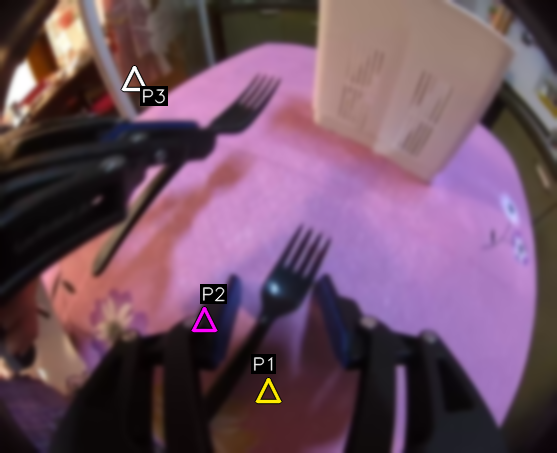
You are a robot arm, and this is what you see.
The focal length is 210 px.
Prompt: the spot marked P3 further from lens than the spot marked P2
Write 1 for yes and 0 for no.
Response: 1

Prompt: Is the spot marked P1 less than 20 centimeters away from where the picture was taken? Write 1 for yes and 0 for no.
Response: 1

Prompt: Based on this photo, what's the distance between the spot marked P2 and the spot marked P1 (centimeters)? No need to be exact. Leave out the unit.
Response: 6

